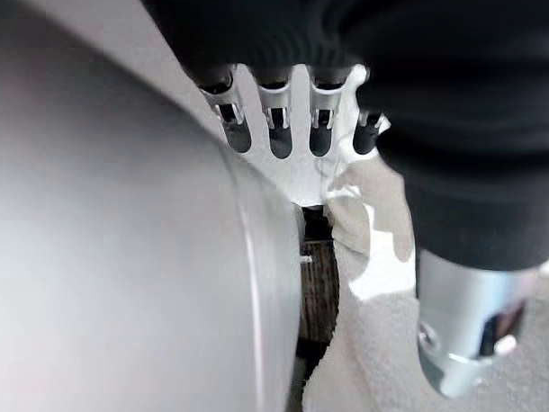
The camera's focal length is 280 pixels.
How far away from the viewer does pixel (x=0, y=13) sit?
105 mm
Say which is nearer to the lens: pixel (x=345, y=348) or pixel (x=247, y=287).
Pixel (x=247, y=287)
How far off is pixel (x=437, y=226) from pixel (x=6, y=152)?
101 mm
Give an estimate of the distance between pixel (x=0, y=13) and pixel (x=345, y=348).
318 mm
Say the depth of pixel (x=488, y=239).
61 mm
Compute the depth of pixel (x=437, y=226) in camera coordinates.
67 mm
